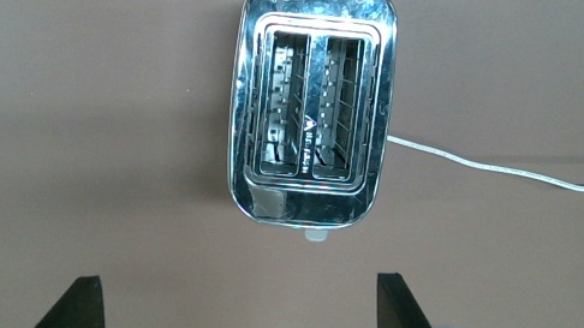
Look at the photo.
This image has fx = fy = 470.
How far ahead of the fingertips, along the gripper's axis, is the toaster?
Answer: The forward offset of the toaster from the gripper's fingertips along the tool axis is 0.290 m.
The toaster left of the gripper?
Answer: No.
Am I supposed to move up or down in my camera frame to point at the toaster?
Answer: To be aimed dead at the toaster, I should move in my camera view up.
